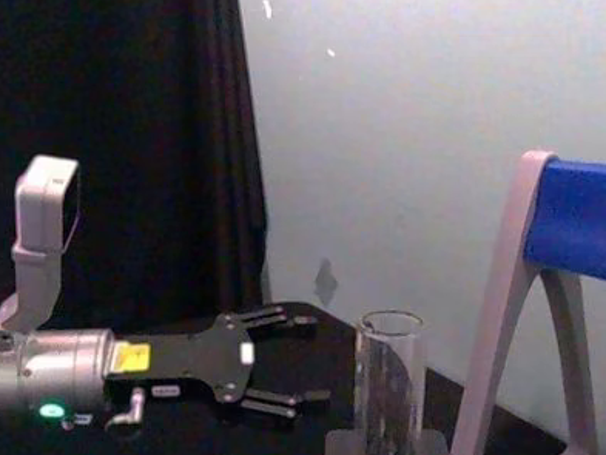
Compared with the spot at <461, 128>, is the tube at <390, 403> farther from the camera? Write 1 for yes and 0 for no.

0

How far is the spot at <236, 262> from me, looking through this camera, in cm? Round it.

About 106cm.

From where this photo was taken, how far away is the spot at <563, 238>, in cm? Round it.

The camera is 37cm from the spot at <563, 238>.

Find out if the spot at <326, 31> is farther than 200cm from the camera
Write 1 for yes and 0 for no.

0

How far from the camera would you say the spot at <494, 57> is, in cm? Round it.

The spot at <494, 57> sits about 56cm away.

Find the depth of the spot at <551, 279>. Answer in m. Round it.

It's 0.42m away.

